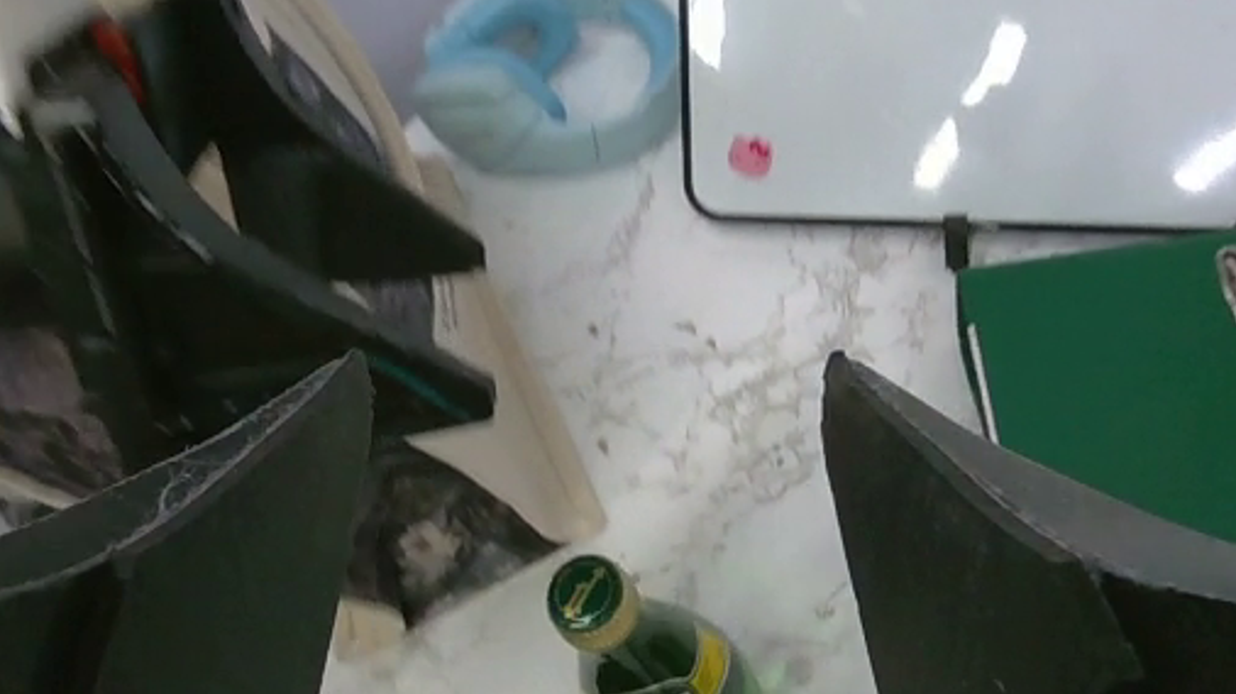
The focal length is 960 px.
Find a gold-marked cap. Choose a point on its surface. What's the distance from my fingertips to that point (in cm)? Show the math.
Where the fingertips would meet: at (594, 385), depth ≈ 14.9 cm
Gold-marked cap: at (592, 597), depth ≈ 29.9 cm
Forward = object depth − fingertip depth = 29.9 − 14.9 = 15.0 cm
Right of the fingertips ≈ -0.2 cm
Down from the fingertips ≈ 8.8 cm
Distance = √(forward² + right² + down²) = √(15.0² + (-0.2)² + 8.8²) = 17.4 cm
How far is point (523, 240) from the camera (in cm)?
68.3
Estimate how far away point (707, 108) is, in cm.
60.5
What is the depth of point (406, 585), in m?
0.521
